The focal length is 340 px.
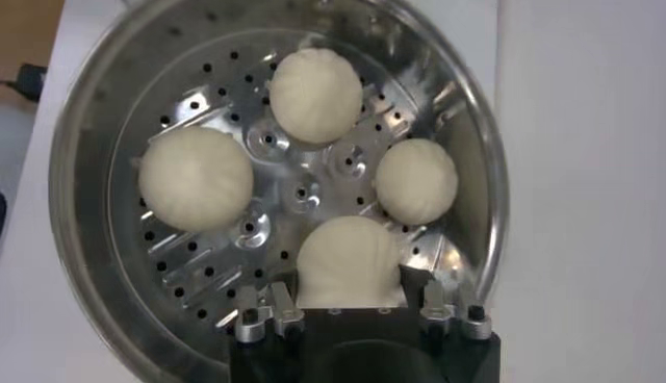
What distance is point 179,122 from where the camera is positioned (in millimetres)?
262

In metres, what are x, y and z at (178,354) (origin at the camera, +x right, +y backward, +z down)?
(-0.104, -0.224, 0.103)

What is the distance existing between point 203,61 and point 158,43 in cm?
4.6

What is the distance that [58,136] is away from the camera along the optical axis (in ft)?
0.577

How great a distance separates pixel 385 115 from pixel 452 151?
0.069 meters

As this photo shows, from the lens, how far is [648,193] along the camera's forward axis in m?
0.405

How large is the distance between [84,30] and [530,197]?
596 millimetres

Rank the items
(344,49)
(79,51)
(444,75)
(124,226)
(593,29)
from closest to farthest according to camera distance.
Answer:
(124,226) → (444,75) → (344,49) → (79,51) → (593,29)

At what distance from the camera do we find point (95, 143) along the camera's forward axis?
0.208 metres

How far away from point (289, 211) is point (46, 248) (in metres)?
0.271

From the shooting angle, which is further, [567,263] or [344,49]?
[567,263]

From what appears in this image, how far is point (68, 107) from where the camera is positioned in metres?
0.180

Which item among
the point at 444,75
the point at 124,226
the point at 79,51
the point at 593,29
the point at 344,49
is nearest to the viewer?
the point at 124,226

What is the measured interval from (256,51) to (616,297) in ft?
1.561

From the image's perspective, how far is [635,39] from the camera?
42.3cm

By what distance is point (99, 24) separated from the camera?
1.282 ft

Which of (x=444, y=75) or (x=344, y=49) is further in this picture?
(x=344, y=49)

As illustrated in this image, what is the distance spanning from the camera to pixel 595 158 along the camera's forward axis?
41.6cm

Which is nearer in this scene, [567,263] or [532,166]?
[567,263]

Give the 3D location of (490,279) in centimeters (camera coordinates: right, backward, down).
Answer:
(11.5, -25.2, 6.0)

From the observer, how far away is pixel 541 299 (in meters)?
0.428

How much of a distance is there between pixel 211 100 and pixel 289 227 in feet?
0.390

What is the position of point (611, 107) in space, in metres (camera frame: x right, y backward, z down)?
(0.332, -0.409, -0.108)
